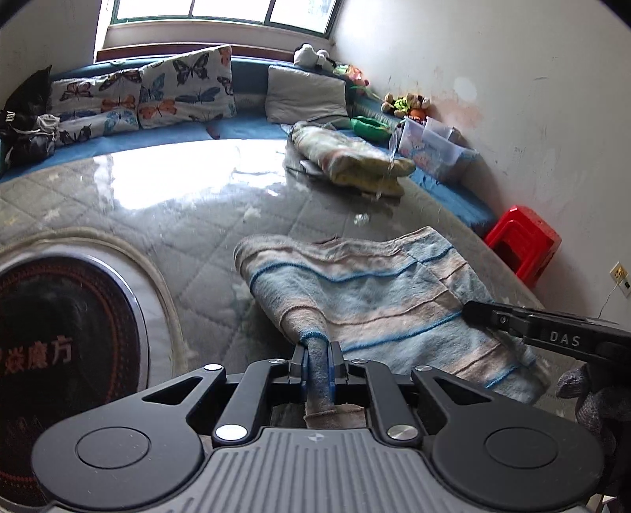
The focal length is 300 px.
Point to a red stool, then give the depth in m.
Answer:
(523, 241), 1.105 m

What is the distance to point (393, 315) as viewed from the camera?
8.88 inches

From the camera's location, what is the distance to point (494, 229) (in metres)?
1.22

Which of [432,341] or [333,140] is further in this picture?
[333,140]

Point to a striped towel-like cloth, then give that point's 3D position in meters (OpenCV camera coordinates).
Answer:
(367, 292), at (0.040, 0.013, 0.236)

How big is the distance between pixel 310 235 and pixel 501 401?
0.876ft

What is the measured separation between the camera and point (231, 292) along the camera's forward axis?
231mm

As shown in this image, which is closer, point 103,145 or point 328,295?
point 328,295

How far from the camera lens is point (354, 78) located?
1.94 meters

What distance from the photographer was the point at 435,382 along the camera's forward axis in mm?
86

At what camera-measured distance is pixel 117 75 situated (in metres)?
1.01

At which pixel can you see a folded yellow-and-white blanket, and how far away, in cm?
[351,158], 38.6 cm

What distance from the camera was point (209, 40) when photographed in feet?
5.50

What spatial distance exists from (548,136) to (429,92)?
35.16 inches

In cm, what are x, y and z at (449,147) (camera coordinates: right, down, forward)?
(73.2, -71.2, 139.1)

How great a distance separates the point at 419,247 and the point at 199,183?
0.890 feet

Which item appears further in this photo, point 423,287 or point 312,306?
point 423,287

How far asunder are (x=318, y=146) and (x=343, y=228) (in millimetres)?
166

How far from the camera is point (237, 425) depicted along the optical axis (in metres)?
0.06

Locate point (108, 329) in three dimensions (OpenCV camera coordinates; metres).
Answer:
(-0.158, 0.040, 0.177)

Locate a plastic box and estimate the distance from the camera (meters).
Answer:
(430, 146), 1.473 meters

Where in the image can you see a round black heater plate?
[59, 347]
